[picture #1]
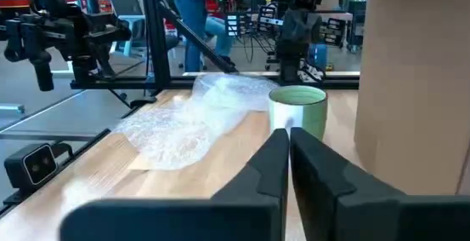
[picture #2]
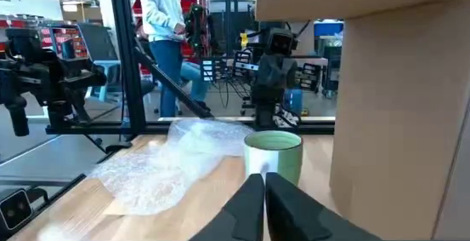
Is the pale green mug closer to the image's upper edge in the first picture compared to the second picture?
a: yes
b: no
a

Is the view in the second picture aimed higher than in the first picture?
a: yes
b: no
a

